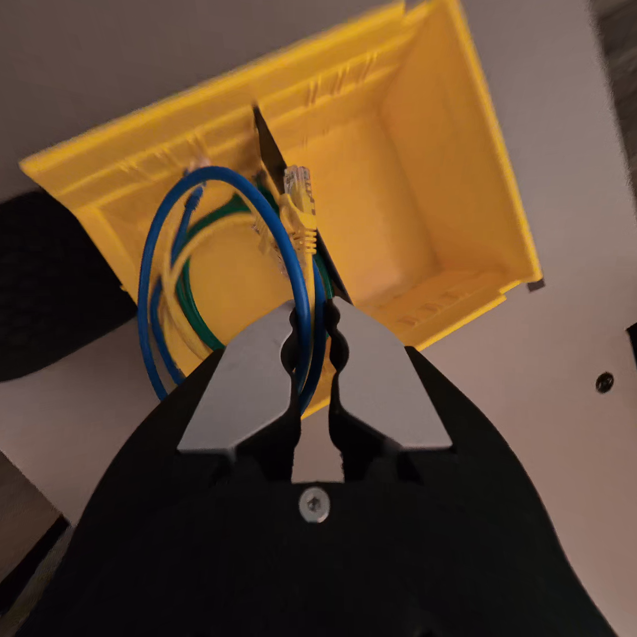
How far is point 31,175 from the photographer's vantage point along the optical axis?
0.485 feet

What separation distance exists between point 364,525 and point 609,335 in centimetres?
51.2

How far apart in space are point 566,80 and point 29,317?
594mm

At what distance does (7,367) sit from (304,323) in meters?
0.285

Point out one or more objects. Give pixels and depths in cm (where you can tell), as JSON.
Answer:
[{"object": "black divider", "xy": [268, 144], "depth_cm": 19.9}, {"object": "blue cord", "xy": [146, 258]}, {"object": "green cord", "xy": [190, 309]}, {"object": "yellow bin", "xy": [448, 172], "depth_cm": 24.0}]

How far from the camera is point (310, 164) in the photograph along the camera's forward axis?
0.866 ft

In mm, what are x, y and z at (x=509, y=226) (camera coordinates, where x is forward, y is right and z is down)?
(217, 155, -75)

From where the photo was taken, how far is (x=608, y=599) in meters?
0.509

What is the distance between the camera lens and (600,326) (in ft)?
1.199

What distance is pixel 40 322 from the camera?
0.228 m

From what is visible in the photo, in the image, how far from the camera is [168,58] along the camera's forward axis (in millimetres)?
233

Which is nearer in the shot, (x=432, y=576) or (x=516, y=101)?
(x=432, y=576)

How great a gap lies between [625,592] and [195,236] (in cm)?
96.1

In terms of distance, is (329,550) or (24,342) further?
(24,342)

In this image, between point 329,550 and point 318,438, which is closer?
point 329,550

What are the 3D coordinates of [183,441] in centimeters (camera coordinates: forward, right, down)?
(6.6, -3.3, 3.0)

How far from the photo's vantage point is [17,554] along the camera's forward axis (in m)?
0.954

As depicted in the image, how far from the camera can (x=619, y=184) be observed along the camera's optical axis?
13.22 inches
